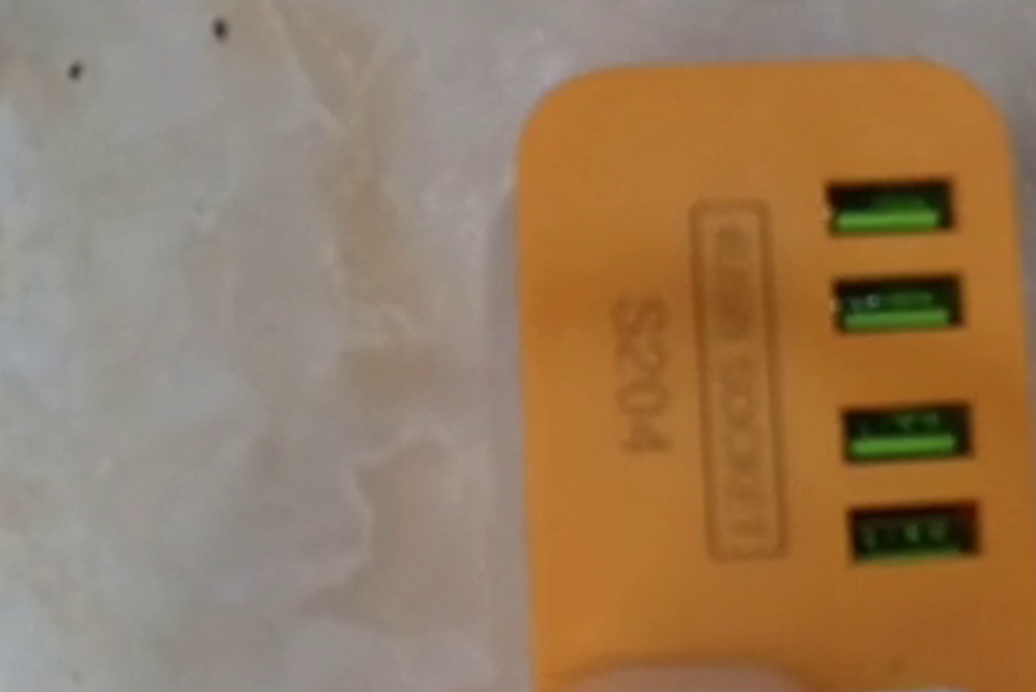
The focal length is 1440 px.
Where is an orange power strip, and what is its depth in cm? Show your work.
Position in the image: (780, 394)
Edges: (527, 488), (1035, 470)
Size in the image = √((1035 − 527)² + (488 − 470)²) = 508 px
Real size ≈ 4.8 cm
Depth = focal length × real size / size in the image = 1440 × 4.8 / 508 = 13.6 cm
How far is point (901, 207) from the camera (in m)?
0.138
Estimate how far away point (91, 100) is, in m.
0.167
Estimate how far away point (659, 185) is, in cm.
13.6
